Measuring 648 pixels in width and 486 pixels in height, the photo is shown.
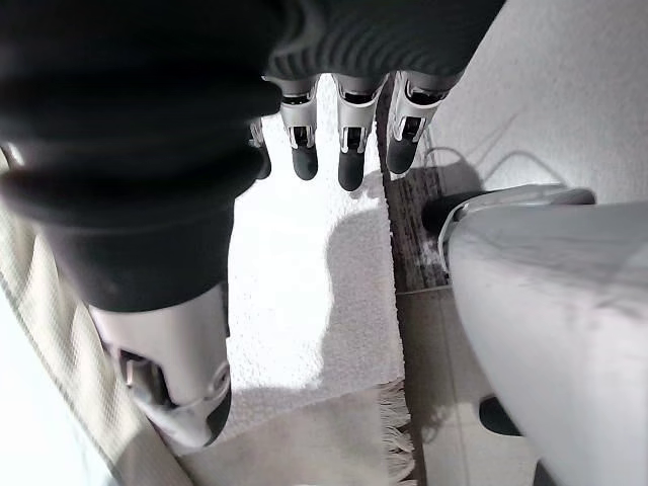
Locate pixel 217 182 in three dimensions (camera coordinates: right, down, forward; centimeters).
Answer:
(-2.2, -1.8, 7.8)

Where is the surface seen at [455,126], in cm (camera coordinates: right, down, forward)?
(25.1, -22.7, 55.2)

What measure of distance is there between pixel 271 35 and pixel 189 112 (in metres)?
0.025

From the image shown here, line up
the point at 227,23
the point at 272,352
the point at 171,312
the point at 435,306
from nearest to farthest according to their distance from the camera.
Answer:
the point at 227,23
the point at 171,312
the point at 272,352
the point at 435,306

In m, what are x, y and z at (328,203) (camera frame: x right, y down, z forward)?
(0.025, -0.071, 0.409)

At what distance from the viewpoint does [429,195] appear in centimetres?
57.6

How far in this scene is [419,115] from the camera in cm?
13.7

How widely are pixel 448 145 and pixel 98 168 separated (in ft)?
1.969

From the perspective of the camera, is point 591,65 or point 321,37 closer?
point 321,37

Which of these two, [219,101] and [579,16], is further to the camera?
[579,16]

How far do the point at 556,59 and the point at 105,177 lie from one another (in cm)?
69.2

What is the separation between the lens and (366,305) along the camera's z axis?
422 millimetres

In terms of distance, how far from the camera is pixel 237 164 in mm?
81

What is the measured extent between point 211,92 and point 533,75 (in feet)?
2.130

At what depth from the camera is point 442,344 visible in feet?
1.945

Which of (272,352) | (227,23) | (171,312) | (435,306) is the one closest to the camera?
(227,23)

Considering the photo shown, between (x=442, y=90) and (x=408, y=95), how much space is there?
0.041 feet

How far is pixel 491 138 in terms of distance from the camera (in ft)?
1.808

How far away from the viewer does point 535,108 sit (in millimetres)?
532

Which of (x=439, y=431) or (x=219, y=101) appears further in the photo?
(x=439, y=431)

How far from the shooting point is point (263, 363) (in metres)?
0.398

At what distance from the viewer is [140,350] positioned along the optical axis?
9.0 centimetres
